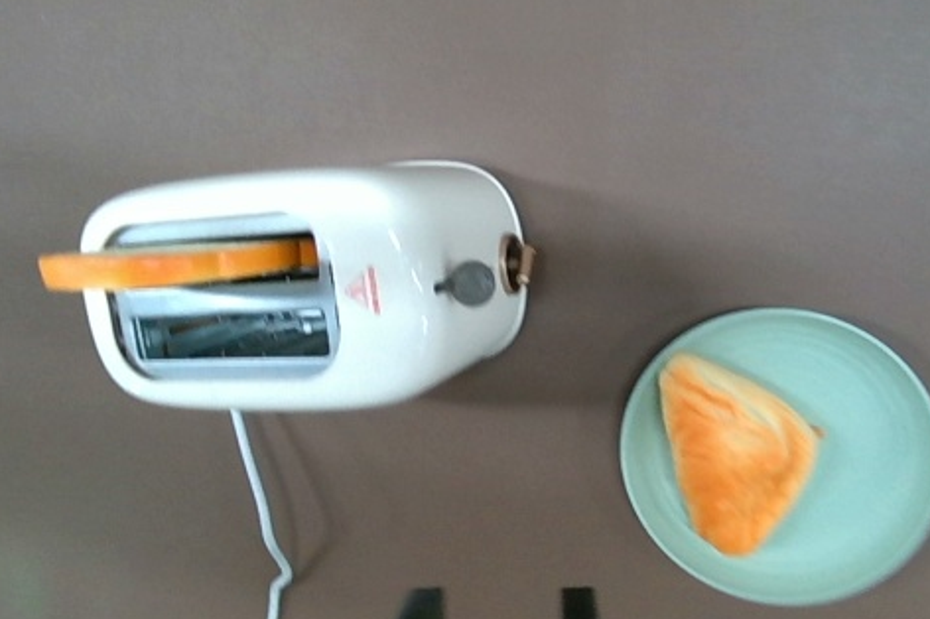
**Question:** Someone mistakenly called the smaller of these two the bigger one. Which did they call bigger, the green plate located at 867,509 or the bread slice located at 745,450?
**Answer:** the bread slice

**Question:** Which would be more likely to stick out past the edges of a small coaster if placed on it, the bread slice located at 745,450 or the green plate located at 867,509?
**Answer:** the green plate

